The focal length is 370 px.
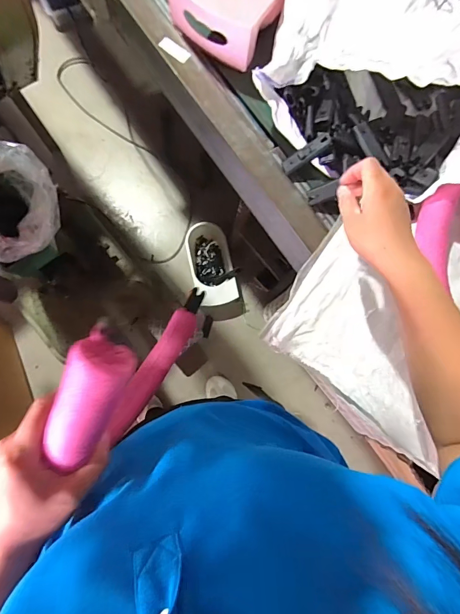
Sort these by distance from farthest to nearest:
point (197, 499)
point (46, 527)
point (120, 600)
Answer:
1. point (46, 527)
2. point (197, 499)
3. point (120, 600)

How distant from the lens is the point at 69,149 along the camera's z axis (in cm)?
136.2

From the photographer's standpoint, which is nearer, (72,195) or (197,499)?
(197,499)

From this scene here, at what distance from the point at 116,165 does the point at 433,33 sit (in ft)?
3.855

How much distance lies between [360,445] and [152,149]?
1368mm

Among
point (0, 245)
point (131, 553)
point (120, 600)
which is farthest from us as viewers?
point (0, 245)

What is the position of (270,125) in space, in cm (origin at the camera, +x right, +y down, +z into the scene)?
(6.6, -29.6, 60.2)

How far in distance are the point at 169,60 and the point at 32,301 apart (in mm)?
917

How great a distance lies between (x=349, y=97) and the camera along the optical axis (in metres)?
0.602

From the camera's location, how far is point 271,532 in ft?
0.667

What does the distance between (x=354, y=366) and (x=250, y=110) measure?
1.451 ft

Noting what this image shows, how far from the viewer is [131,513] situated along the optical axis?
246mm

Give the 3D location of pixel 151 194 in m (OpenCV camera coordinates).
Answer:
(-0.303, -0.430, 1.409)

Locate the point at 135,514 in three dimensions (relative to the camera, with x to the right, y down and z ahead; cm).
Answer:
(-6.3, 13.8, 24.5)

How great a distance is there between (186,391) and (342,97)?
1026 mm

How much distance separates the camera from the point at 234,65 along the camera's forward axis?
58.4 centimetres

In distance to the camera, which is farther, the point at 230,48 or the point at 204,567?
the point at 230,48

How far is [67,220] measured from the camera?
45.27 inches

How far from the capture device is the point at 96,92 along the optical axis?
4.621 feet

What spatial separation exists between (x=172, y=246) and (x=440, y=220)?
3.152 ft

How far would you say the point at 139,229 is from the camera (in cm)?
137.5

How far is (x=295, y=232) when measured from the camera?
0.573 meters

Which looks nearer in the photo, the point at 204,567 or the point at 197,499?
the point at 204,567
